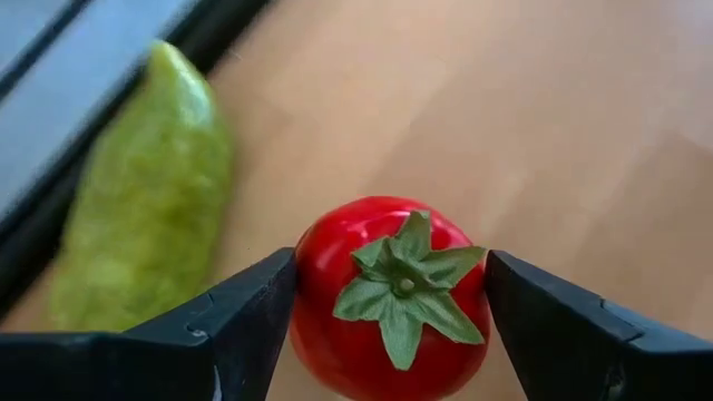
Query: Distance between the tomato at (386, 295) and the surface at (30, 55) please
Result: 0.237 m
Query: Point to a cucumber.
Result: (134, 201)
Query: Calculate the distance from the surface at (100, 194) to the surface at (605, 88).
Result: 0.222 m
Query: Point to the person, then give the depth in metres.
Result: Not in view
